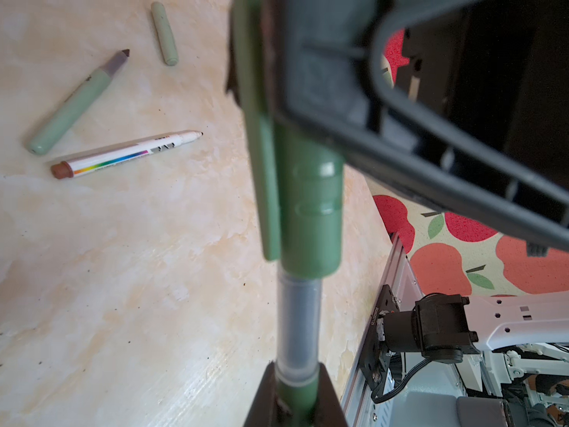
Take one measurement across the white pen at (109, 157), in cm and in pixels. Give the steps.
Physical size ≈ 12.9 cm
Edge pixels: (52, 173), (202, 133)
Apparent size = √((202 - 52)² + (173 - 133)²) = 155 px
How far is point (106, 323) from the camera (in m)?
0.171
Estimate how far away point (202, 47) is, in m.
0.310
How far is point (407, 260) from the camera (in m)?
0.721
